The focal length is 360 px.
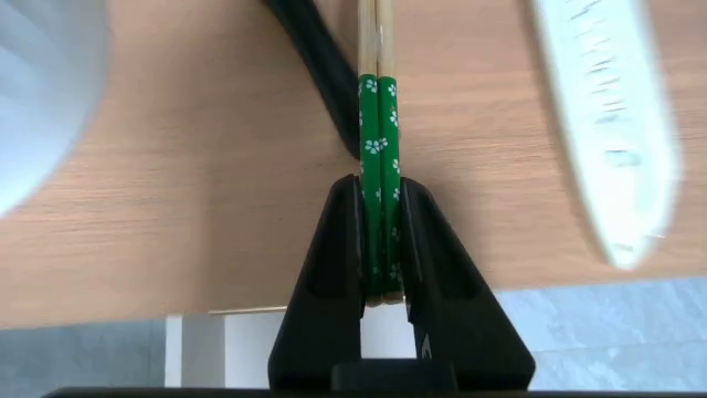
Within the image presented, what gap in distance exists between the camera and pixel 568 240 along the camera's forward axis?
0.147m

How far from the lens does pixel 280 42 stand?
0.166 meters

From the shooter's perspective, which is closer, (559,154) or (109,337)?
(559,154)

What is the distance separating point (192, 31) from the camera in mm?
167

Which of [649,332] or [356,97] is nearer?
[356,97]

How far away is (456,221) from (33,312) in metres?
0.173

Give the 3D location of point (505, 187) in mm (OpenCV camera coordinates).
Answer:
(66, -4, 152)

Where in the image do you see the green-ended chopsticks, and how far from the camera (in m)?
[378, 111], 0.136 m

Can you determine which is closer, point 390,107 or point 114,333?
point 390,107

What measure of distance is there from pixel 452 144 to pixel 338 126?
0.163 ft

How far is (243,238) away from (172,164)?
4.5cm

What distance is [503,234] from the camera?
0.148 meters

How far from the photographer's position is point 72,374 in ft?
2.840

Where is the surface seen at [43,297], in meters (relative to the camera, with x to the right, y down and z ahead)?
(-0.121, 0.040, 0.143)

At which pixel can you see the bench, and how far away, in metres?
(188, 210), 0.150 metres

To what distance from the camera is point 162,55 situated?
164 mm

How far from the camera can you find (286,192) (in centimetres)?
15.2

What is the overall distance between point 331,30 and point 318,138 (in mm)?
53

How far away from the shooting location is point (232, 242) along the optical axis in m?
0.148
